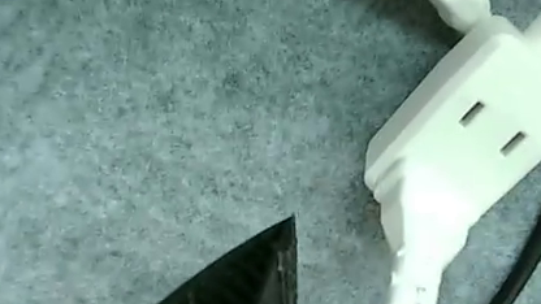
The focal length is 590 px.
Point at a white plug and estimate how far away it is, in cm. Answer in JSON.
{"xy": [501, 99], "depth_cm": 12.7}
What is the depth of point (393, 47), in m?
0.151
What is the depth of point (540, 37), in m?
0.126
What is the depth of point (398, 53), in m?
0.151
